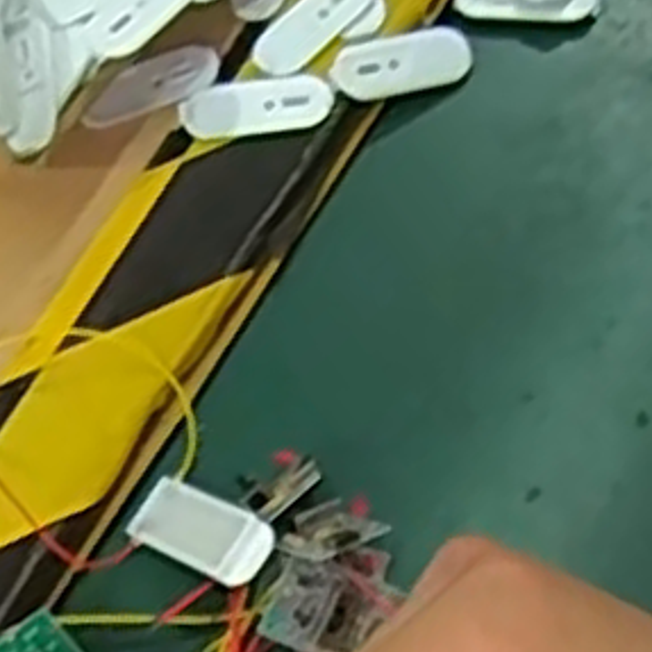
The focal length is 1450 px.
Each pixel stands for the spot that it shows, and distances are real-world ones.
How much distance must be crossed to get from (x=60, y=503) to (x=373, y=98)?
16.7cm

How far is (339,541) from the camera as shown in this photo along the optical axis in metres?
0.41

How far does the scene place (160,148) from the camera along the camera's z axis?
0.49m

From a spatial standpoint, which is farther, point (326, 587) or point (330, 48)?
point (330, 48)

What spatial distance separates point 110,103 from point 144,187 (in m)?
0.04

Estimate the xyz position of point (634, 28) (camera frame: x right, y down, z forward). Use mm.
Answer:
(107, -104, 495)

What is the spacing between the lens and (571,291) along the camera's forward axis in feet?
1.50

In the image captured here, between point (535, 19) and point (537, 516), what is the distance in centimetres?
17.5

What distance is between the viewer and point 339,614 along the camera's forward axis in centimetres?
41.2

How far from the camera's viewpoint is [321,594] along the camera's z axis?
0.41 m

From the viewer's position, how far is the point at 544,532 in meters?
0.43

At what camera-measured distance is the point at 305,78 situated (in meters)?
0.48

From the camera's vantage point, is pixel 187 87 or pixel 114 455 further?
pixel 187 87

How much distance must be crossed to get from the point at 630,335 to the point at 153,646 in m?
0.17

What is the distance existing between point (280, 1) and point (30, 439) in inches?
6.74

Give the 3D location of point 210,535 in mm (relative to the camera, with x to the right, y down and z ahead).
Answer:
(-33, 59, 418)

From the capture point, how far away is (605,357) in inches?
17.67

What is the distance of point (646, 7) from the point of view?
0.50 m

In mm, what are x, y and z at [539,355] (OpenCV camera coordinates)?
(67, 9, 455)

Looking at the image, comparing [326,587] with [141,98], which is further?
[141,98]
